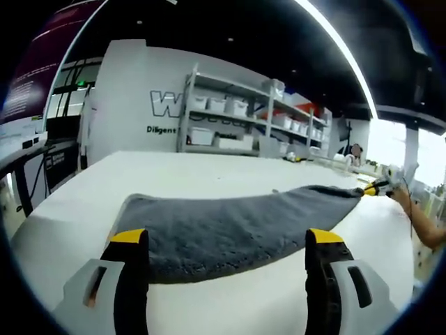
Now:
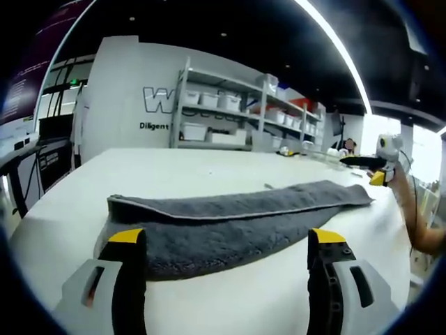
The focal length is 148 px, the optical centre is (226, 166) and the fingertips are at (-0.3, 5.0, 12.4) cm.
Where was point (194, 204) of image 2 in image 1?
[204, 208]
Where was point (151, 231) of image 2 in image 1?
[160, 233]
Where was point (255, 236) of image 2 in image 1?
[265, 240]
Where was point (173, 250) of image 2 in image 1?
[183, 254]
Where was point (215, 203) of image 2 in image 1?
[224, 206]
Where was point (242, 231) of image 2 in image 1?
[252, 235]
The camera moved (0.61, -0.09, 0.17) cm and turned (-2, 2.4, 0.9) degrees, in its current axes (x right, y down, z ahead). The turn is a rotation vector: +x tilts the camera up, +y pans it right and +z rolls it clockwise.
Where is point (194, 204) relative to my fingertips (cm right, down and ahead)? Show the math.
Match in image 1: (204, 208)
Lens distortion: small
With the camera's turn undone = (204, 208) rotated by (2, -2.4, -0.9) degrees = (198, 203)
Shift in x = 198 - 194 = 4 px, too small to triangulate
Depth ≈ 21.5 cm
Right of the camera ≈ -4.7 cm
Down from the camera ≈ 5.7 cm
From the fingertips = (right, down, depth) - fingertips = (-4.7, 5.7, 21.5) - (-0.3, 5.0, 12.4) = (-4.4, 0.7, 9.1) cm
Between the fingers? no
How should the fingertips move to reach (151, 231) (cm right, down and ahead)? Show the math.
Match in image 1: (160, 233)
Lens distortion: too large to triangulate
Depth ≈ 15.0 cm
Right of the camera ≈ -9.0 cm
Down from the camera ≈ 7.7 cm
From the fingertips = (right, down, depth) - fingertips = (-9.0, 7.7, 15.0) - (-0.3, 5.0, 12.4) = (-8.7, 2.7, 2.6) cm
Between the fingers? no
